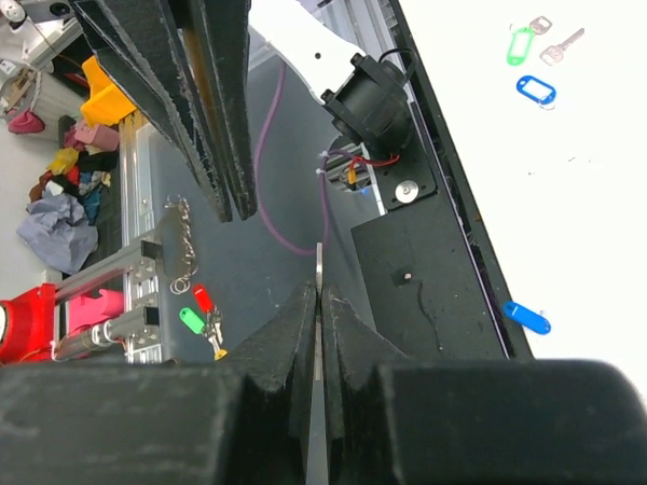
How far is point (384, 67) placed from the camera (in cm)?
43.4

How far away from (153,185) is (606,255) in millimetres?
723

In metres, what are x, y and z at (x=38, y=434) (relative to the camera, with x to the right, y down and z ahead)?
(-0.020, 0.014, 0.030)

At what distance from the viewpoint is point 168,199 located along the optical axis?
767 mm

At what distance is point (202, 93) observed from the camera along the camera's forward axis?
0.117 meters

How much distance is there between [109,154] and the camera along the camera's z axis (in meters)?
2.398

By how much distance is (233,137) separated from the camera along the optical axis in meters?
0.124

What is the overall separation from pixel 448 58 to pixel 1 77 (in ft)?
9.244

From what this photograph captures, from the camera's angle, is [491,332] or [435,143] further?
[435,143]

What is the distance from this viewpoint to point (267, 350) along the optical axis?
84 millimetres

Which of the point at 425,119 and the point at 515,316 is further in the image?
the point at 425,119

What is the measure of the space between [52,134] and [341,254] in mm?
2532

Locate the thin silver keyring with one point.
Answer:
(319, 262)

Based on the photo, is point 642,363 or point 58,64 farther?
point 58,64

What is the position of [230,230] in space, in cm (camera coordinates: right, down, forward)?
(-14.8, -2.0, 67.3)

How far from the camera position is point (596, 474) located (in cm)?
2.9

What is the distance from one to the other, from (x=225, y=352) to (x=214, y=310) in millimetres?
67

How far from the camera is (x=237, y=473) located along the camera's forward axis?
0.136 feet
